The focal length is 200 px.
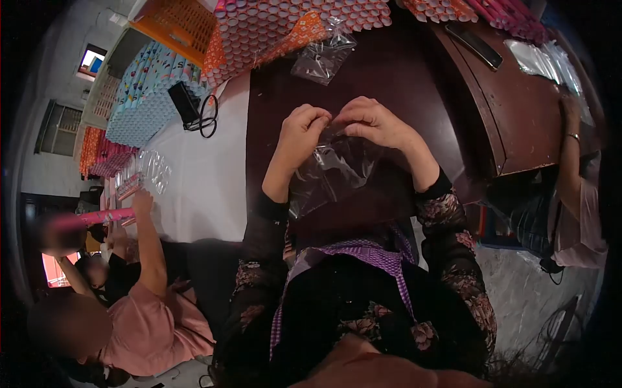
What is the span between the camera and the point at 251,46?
1.466 feet

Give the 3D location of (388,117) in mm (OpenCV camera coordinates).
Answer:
(116, -115, 264)

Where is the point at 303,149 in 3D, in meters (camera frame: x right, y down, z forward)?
(-0.011, -0.069, 0.298)

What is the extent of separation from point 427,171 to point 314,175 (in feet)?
0.76

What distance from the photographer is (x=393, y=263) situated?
296 mm

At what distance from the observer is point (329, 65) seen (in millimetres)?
446

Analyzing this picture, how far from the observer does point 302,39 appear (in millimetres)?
426

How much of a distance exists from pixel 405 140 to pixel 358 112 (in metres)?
0.09

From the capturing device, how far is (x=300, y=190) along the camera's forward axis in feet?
1.44

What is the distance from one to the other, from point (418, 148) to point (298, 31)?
439 millimetres

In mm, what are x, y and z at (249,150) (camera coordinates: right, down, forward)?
(-168, -121, 521)

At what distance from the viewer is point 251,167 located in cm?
51.6

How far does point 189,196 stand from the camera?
1.937 ft

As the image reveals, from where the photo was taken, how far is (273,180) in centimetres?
30.8

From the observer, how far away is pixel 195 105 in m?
0.59
